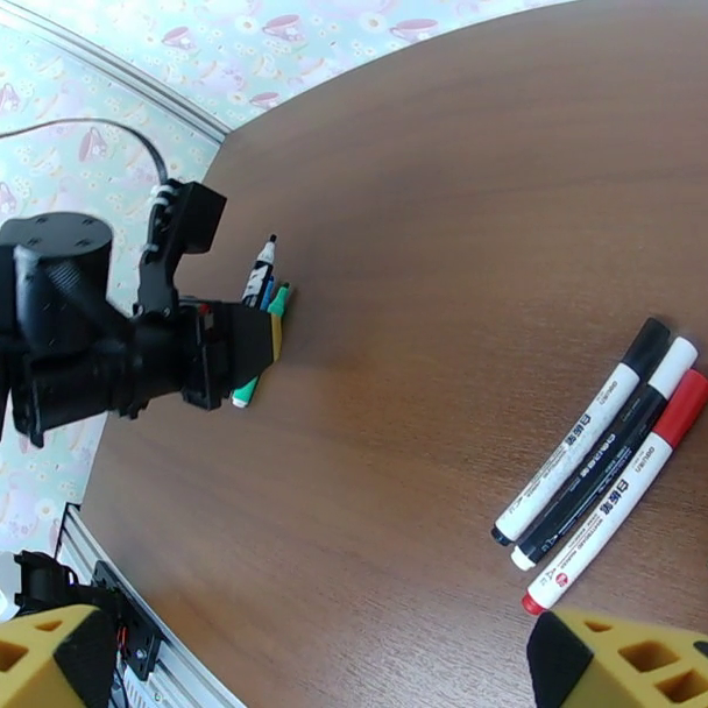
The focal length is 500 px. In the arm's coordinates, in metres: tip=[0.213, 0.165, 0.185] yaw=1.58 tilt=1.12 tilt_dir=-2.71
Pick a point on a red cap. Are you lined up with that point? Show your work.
Red cap: pixel (689, 411)
Going straight down, the gripper lands at: (565, 612)
Error right in the image ≈ 0.085 m
Error up in the image ≈ 0.078 m
Image right, in the arm's axes = (cos(yaw), sin(yaw)) = (cos(1.58), sin(1.58)) = (-0.009, 1.000)
Image up, in the arm's axes = (-sin(yaw), cos(yaw)) = (-1.000, -0.009)
Move = error right × image right + error up × image up = 0.085 × (-0.009, 1.000) + 0.078 × (-1.000, -0.009) = (-0.079, 0.084) m
New position = tip + move = (0.213, 0.165) + (-0.079, 0.084) = (0.134, 0.249) m
Length of the move = √((-0.079)² + 0.084²) = 0.115 m
Lined up (within 0.02 m)? 0.115 ≥ 0.02, so no
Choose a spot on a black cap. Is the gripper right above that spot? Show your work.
Black cap: pixel (645, 346)
Going straight down, the gripper lands at: (565, 612)
Error right in the image ≈ 0.072 m
Error up in the image ≈ 0.119 m
Image right, in the arm's axes = (cos(yaw), sin(yaw)) = (cos(1.58), sin(1.58)) = (-0.009, 1.000)
Image up, in the arm's axes = (-sin(yaw), cos(yaw)) = (-1.000, -0.009)
Move = error right × image right + error up × image up = 0.072 × (-0.009, 1.000) + 0.119 × (-1.000, -0.009) = (-0.120, 0.071) m
New position = tip + move = (0.213, 0.165) + (-0.120, 0.071) = (0.093, 0.236) m
Length of the move = √((-0.120)² + 0.071²) = 0.139 m
Lined up (within 0.02 m)? 0.139 ≥ 0.02, so no
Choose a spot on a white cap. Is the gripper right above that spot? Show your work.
White cap: pixel (678, 355)
Going straight down, the gripper lands at: (565, 612)
Error right in the image ≈ 0.088 m
Error up in the image ≈ 0.107 m
Image right, in the arm's axes = (cos(yaw), sin(yaw)) = (cos(1.58), sin(1.58)) = (-0.009, 1.000)
Image up, in the arm's axes = (-sin(yaw), cos(yaw)) = (-1.000, -0.009)
Move = error right × image right + error up × image up = 0.088 × (-0.009, 1.000) + 0.107 × (-1.000, -0.009) = (-0.108, 0.087) m
New position = tip + move = (0.213, 0.165) + (-0.108, 0.087) = (0.105, 0.252) m
Length of the move = √((-0.108)² + 0.087²) = 0.139 m
Lined up (within 0.02 m)? 0.139 ≥ 0.02, so no
